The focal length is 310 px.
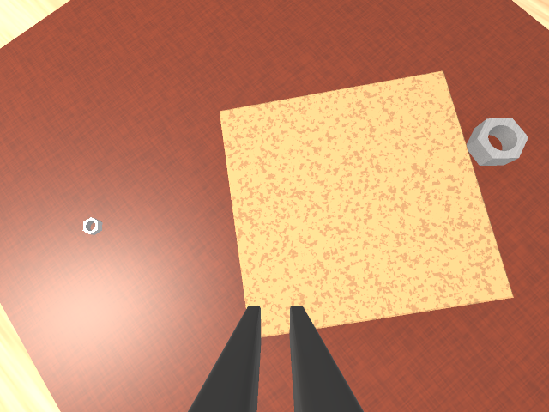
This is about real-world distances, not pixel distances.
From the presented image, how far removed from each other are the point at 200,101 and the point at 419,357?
0.214 metres

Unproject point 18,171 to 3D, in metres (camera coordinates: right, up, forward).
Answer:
(-0.180, 0.024, 0.216)

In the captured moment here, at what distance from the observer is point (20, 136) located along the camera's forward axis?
22.1 centimetres

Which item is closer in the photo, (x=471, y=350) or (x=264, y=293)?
(x=264, y=293)

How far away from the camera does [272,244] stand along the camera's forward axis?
5.72 inches

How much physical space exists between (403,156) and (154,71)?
184 millimetres

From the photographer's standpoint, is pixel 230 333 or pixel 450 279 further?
pixel 230 333

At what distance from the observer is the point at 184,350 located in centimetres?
18.5

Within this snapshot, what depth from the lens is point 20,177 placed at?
215 mm

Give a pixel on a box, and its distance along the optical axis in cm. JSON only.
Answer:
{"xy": [358, 205], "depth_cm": 14.6}

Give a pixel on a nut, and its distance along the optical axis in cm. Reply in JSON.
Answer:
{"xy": [88, 224], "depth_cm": 20.2}

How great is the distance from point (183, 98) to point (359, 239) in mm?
159

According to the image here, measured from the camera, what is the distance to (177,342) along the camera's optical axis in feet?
0.612

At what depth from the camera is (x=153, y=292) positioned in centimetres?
19.3

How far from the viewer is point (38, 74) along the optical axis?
0.231 m

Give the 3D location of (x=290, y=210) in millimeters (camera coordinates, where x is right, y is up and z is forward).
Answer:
(8, -2, 148)

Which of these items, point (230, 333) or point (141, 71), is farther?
point (141, 71)

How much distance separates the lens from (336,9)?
226 mm

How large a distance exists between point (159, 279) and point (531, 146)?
9.91 inches
